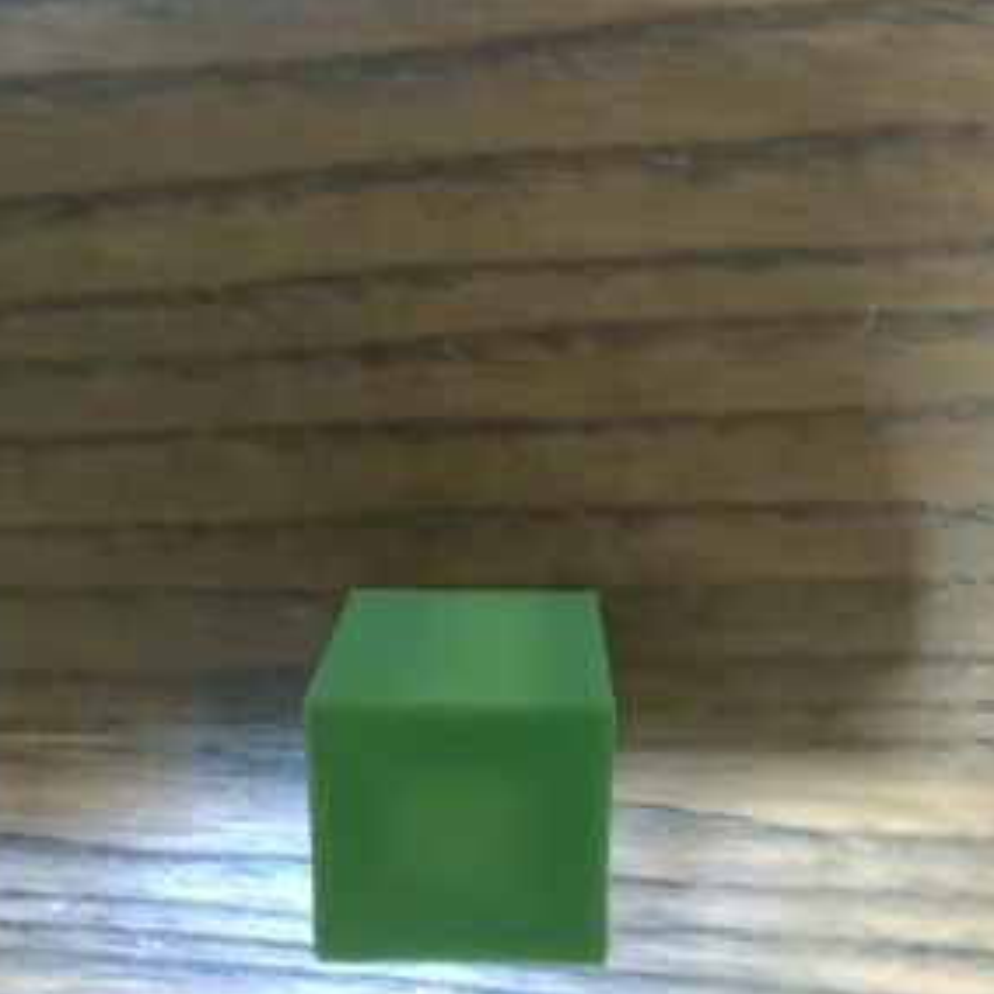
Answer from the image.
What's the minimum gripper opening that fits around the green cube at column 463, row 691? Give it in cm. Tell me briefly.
The width across the green cube at column 463, row 691 works out to 2.5cm.
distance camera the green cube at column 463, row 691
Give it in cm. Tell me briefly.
The green cube at column 463, row 691 lies at roughly 9.7cm from the camera.
